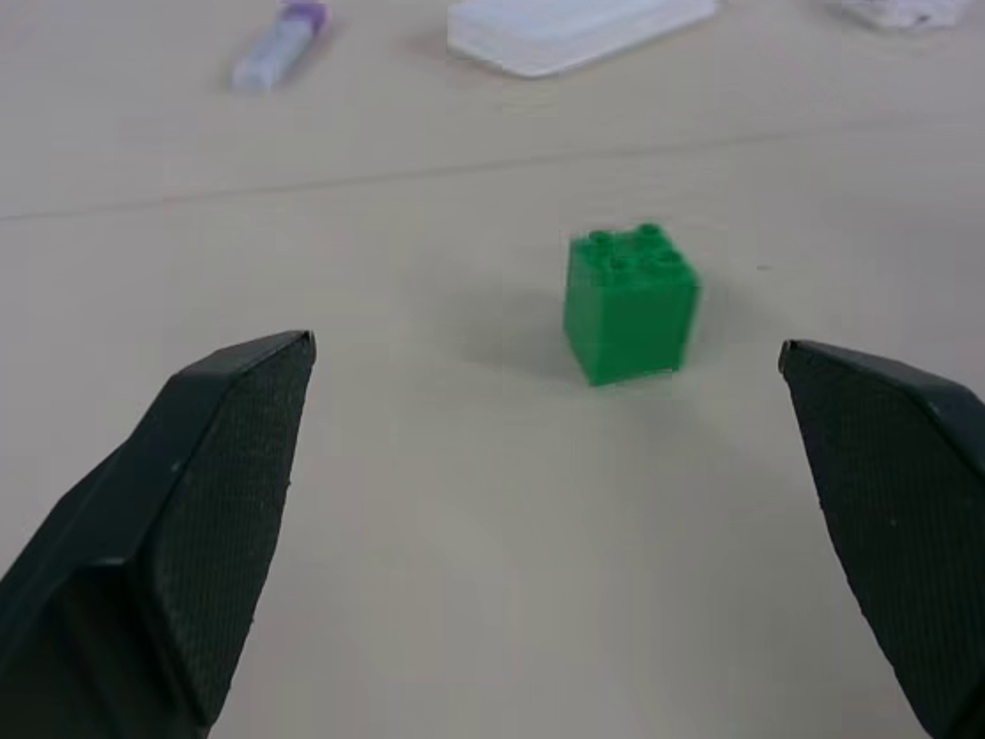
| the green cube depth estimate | 199 millimeters |
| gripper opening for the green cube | 43 millimeters |
